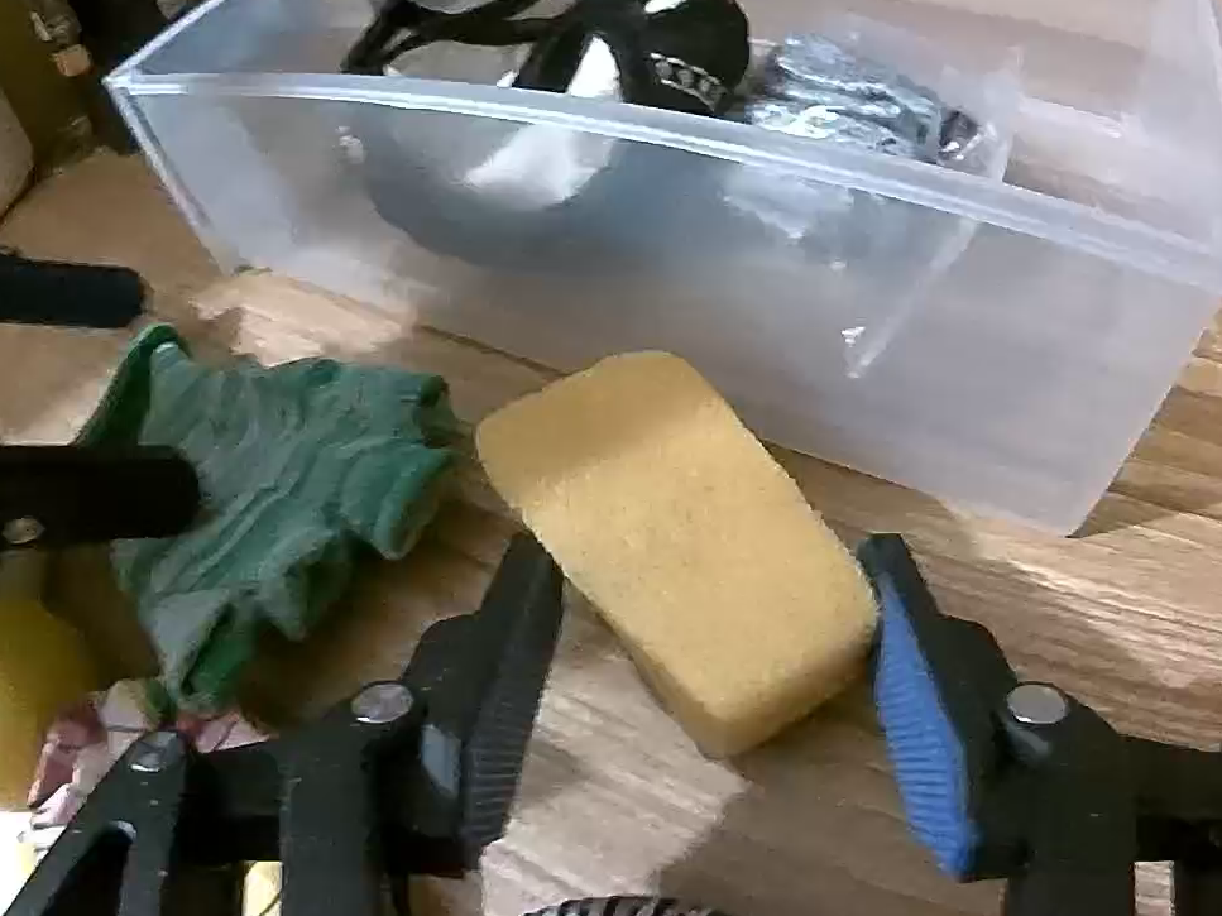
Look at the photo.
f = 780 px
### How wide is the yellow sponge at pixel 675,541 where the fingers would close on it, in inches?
Looks like 1.3 in.

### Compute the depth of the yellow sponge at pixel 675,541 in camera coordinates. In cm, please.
The depth is 10.5 cm.

